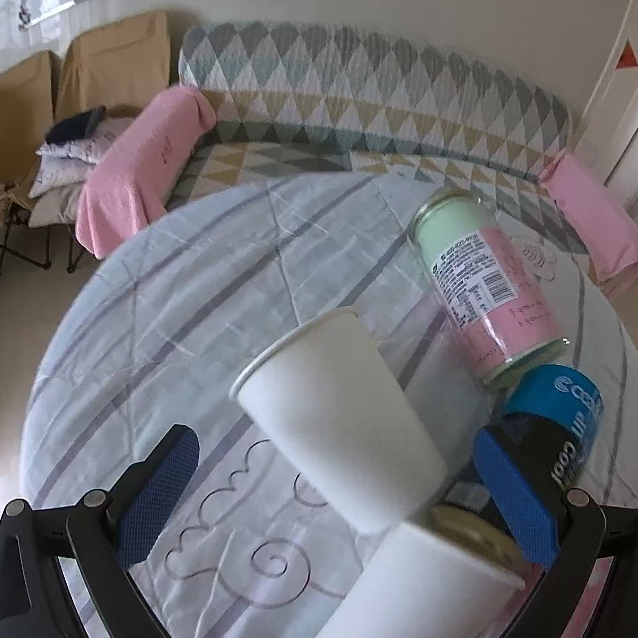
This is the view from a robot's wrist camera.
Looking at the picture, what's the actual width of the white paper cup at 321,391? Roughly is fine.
~6 centimeters

